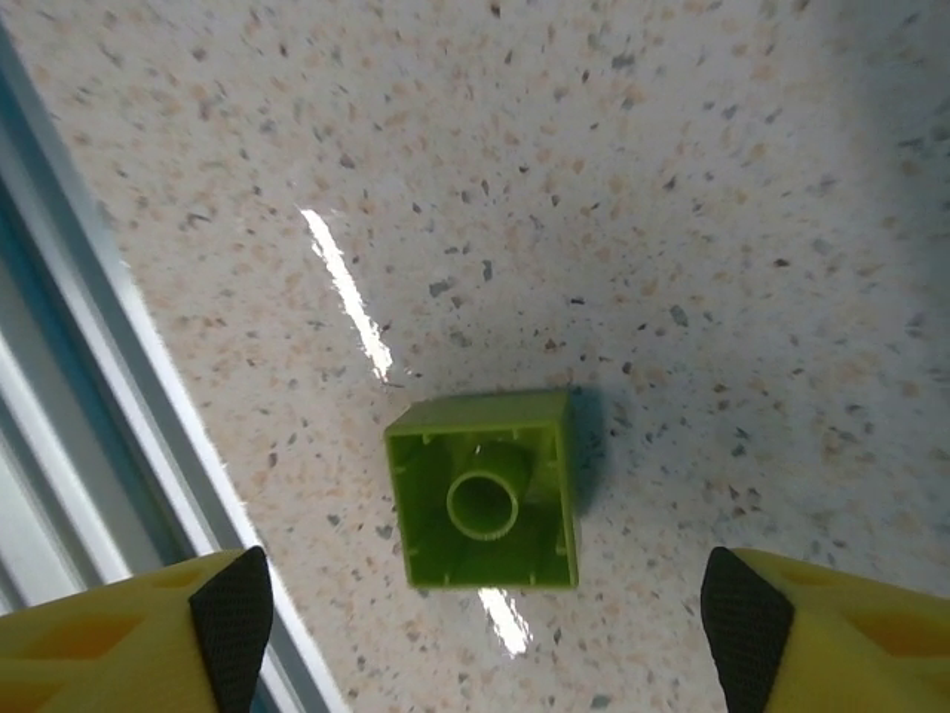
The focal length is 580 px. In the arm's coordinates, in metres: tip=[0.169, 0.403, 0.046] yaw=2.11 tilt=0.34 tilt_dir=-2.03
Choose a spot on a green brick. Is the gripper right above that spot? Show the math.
Green brick: pixel (480, 464)
Where the gripper would land: (500, 535)
Gap right in the image ~ -0.003 m
Gap up in the image ~ 0.014 m
Image right, in the arm's axes = (cos(yaw), sin(yaw)) = (cos(2.11), sin(2.11)) = (-0.513, 0.858)
Image up, in the arm's axes = (-sin(yaw), cos(yaw)) = (-0.858, -0.513)
Move = gap right * image right + gap up * image up = -0.003 * (-0.513, 0.858) + 0.014 * (-0.858, -0.513) = (-0.010, -0.010) m
Target = tip + move = (0.169, 0.403) + (-0.010, -0.010) = (0.159, 0.393) m
Length of the move = sqrt((-0.010)**2 + (-0.010)**2) = 0.014 m
Lined up (within 0.02 m)? 0.014 < 0.02, so yes
